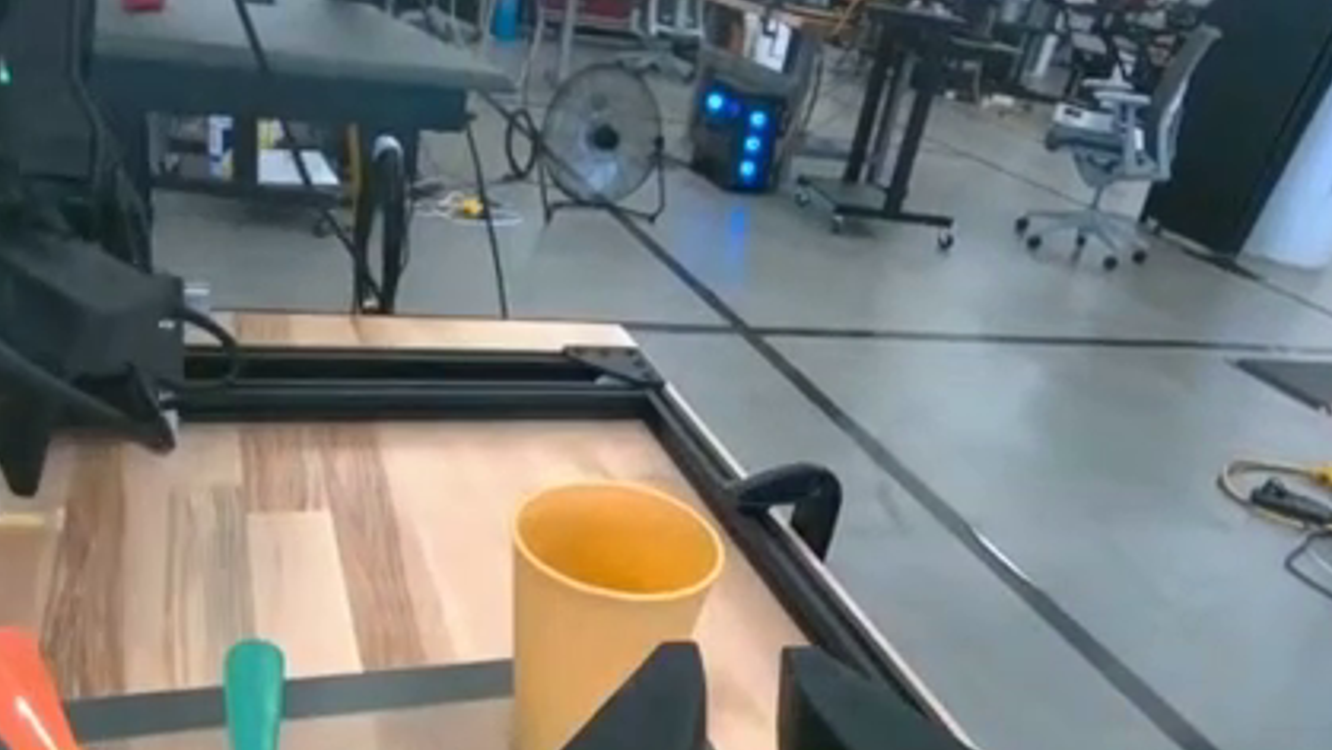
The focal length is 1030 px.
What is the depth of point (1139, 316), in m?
4.470
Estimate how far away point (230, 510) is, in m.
0.543
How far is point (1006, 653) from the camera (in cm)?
208.4
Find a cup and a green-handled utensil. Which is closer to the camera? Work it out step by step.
Cup: at (618, 548), depth ≈ 42.2 cm
Green-handled utensil: at (255, 659), depth ≈ 30.3 cm
Comparison: 30.3 < 42.2
Closer to the camera: green-handled utensil
